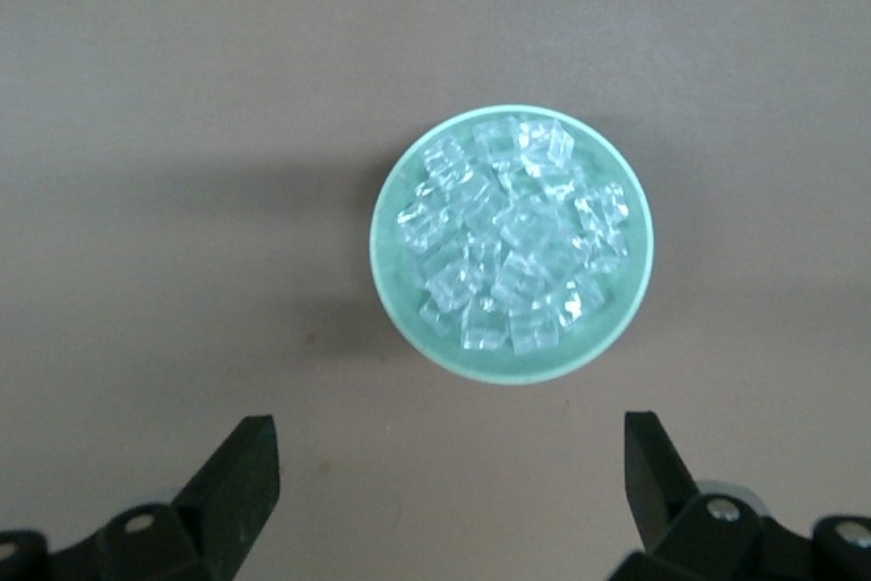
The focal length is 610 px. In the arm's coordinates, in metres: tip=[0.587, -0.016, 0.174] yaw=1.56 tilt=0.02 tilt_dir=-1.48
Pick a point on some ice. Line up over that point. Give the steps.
Ice: at (482, 332)
Going straight down, the gripper lands at: (471, 290)
Gap right in the picture ~ 0.004 m
Gap up in the picture ~ -0.021 m
Picture right, in the arm's axes = (cos(yaw), sin(yaw)) = (cos(1.56), sin(1.56)) = (0.011, 1.000)
Picture up, in the arm's axes = (-sin(yaw), cos(yaw)) = (-1.000, 0.011)
Move = gap right * picture right + gap up * picture up = 0.004 * (0.011, 1.000) + (-0.021) * (-1.000, 0.011) = (0.021, 0.004) m
Goal = tip + move = (0.587, -0.016) + (0.021, 0.004) = (0.608, -0.012) m
Distance to move = sqrt(0.021**2 + 0.004**2) = 0.021 m
Lined up already (within 0.02 m)? 0.021 >= 0.02, so no
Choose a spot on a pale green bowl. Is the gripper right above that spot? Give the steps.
Pale green bowl: at (598, 329)
Going straight down, the gripper lands at: (471, 290)
Gap right in the picture ~ 0.062 m
Gap up in the picture ~ -0.017 m
Picture right, in the arm's axes = (cos(yaw), sin(yaw)) = (cos(1.56), sin(1.56)) = (0.011, 1.000)
Picture up, in the arm's axes = (-sin(yaw), cos(yaw)) = (-1.000, 0.011)
Move = gap right * picture right + gap up * picture up = 0.062 * (0.011, 1.000) + (-0.017) * (-1.000, 0.011) = (0.018, 0.062) m
Goal = tip + move = (0.587, -0.016) + (0.018, 0.062) = (0.605, 0.046) m
Distance to move = sqrt(0.018**2 + 0.062**2) = 0.065 m
Lined up (within 0.02 m)? 0.065 >= 0.02, so no
